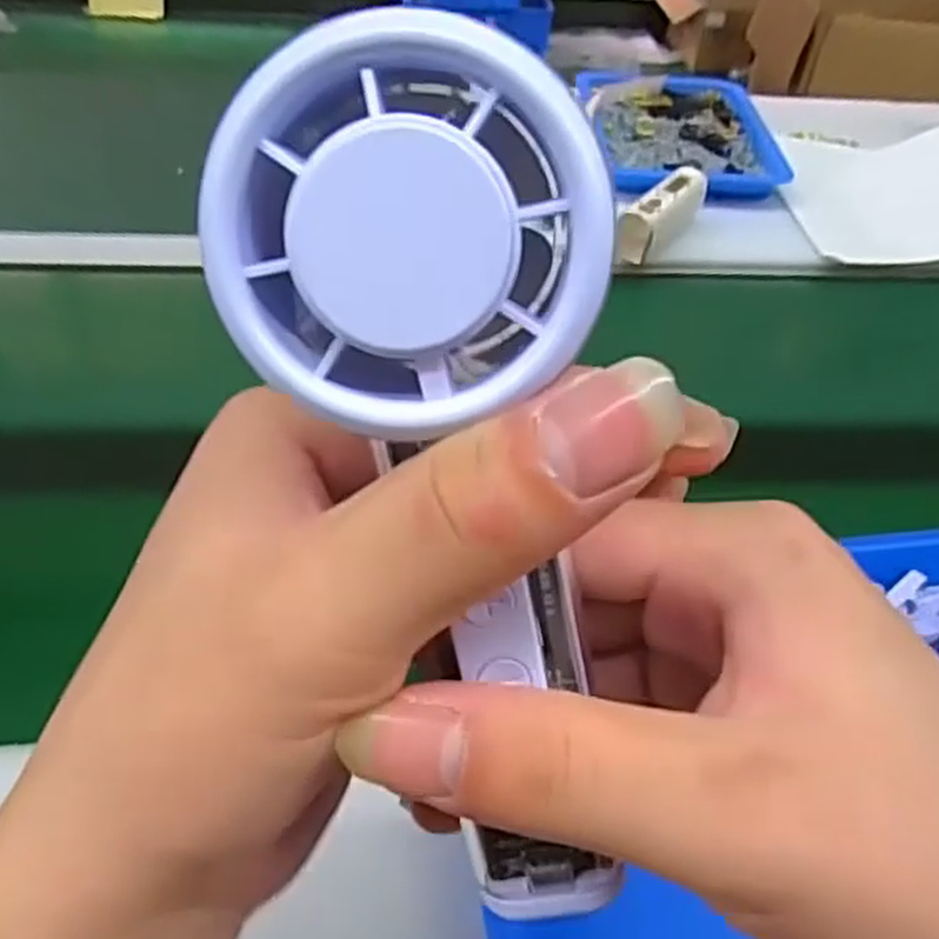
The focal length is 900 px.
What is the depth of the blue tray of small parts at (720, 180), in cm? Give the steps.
Edges: (575, 78), (792, 179)
True size ≈ 23.1 cm
Apparent size = √((792 - 575)² + (179 - 78)²) = 239 px
Distance = focal length · true size / apparent size = 900 · 23.1 / 239 = 87.0 cm
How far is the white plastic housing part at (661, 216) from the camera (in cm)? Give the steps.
Edges: (615, 249), (708, 181)
True size ≈ 9.4 cm
Apparent size = √((708 - 615)² + (249 - 181)²) = 115 px
Distance = focal length · true size / apparent size = 900 · 9.4 / 115 = 73.6 cm
